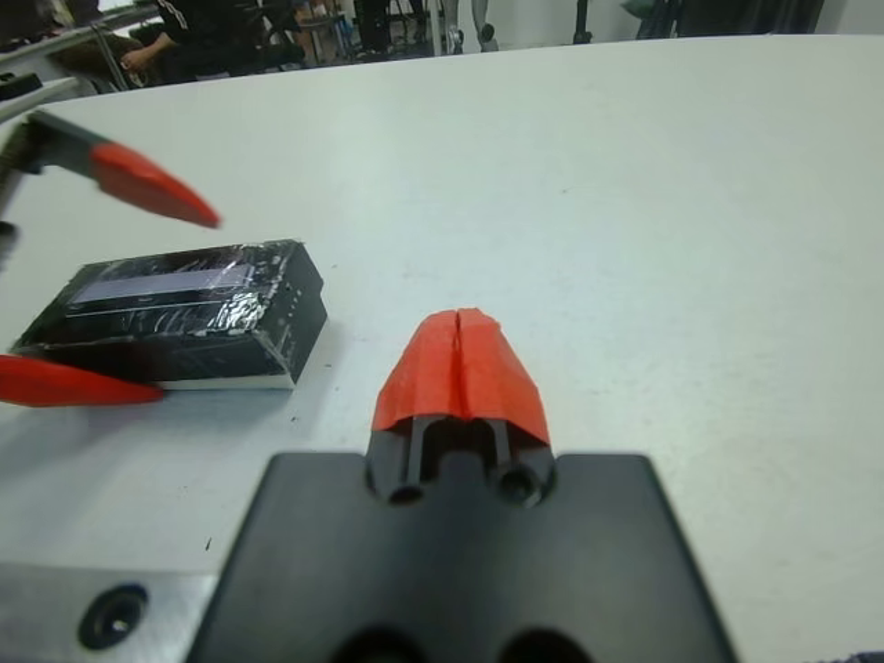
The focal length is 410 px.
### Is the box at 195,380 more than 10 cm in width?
No

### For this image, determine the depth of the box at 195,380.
It's about 14.9 cm away.

